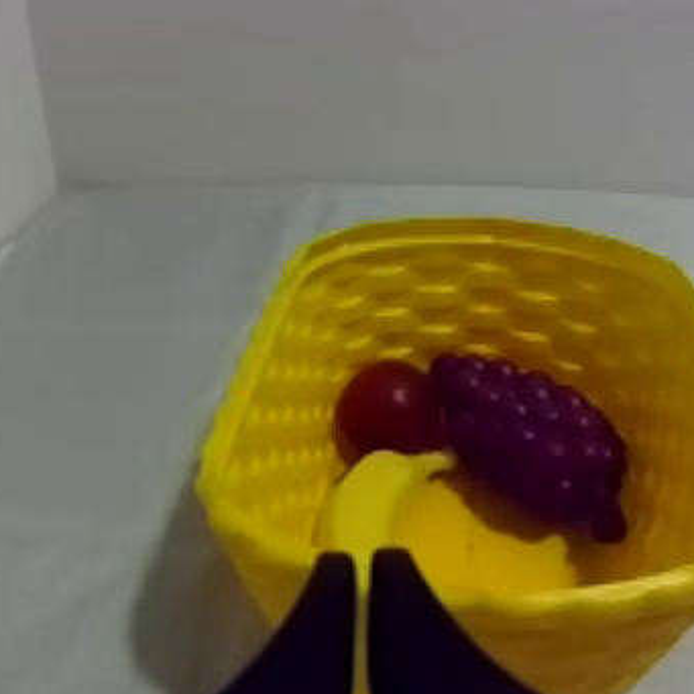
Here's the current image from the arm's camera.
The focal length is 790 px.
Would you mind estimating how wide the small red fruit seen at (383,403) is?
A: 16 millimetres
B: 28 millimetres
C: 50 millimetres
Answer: C
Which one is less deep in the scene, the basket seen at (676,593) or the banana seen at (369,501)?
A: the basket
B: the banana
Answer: A
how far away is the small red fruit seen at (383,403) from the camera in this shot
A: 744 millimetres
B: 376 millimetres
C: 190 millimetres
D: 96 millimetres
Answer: B
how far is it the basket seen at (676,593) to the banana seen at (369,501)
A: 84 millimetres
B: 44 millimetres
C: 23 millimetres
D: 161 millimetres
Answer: D
